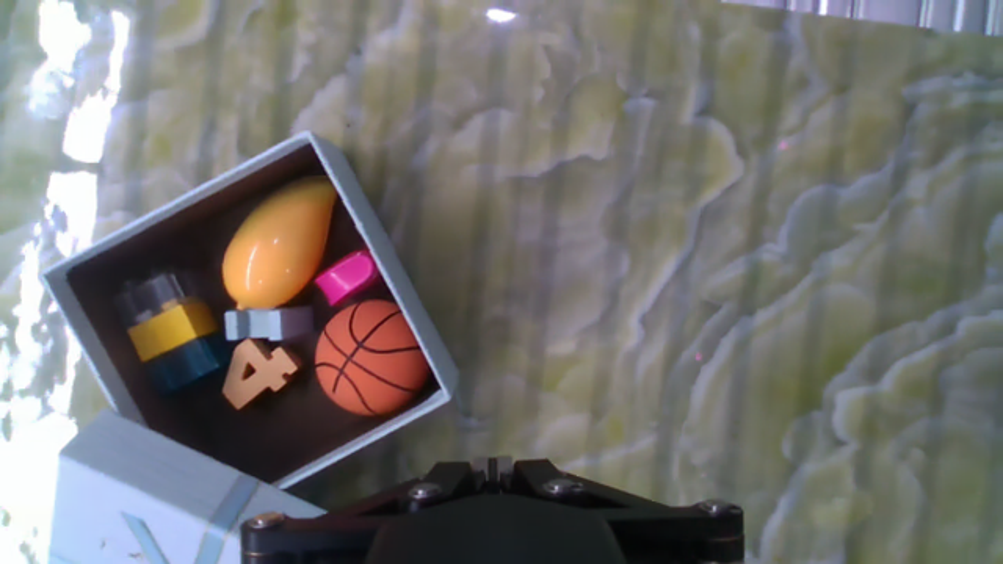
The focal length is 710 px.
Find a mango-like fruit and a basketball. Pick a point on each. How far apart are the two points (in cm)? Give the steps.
Mango-like fruit: at (273, 256), depth ≈ 37.1 cm
Basketball: at (370, 357), depth ≈ 34.8 cm
Offset in the image plane ≈ 7.5 cm
Depth offset = 37.1 − 34.8 = 2.3 cm
Total distance = √(offset in the image plane² + depth offset²) = √(7.5² + 2.3²) = 7.8 cm
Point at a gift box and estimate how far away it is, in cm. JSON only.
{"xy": [141, 290], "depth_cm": 37.4}
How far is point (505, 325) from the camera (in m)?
0.41
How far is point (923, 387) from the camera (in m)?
0.42
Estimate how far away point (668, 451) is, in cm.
41.8
